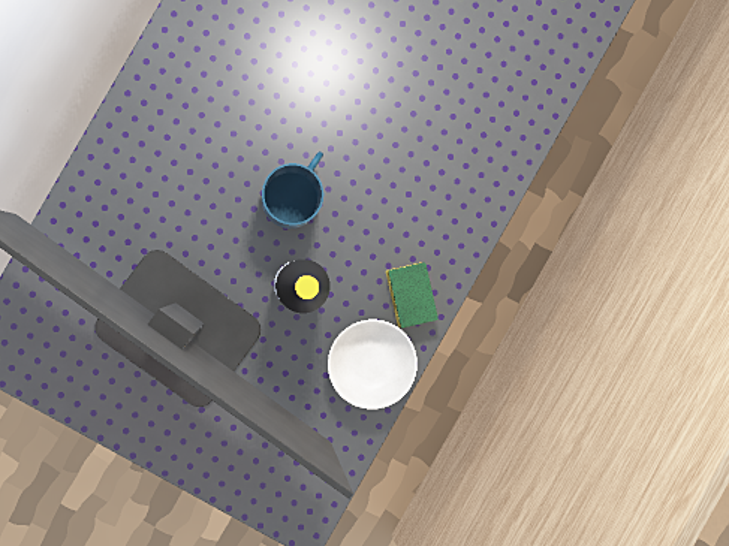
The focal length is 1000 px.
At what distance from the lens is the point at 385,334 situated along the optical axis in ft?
5.178

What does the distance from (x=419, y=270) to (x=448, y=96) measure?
0.286m

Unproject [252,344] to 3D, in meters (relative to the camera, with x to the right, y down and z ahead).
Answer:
(-0.177, 0.113, 1.561)

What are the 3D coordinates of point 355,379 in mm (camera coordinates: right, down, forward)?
(-14, 170, 1584)

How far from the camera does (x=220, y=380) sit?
50.14 inches

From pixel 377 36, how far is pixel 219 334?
0.535m

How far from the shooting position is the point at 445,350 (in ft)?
7.449

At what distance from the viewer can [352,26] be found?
158.8cm

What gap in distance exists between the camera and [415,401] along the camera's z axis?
7.424ft

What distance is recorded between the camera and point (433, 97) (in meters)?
1.602

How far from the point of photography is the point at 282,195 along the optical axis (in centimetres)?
157.2

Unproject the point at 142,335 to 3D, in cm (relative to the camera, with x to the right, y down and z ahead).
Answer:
(-26.1, 7.4, 116.5)

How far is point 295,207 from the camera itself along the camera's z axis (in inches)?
61.99

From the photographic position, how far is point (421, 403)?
2.264 meters
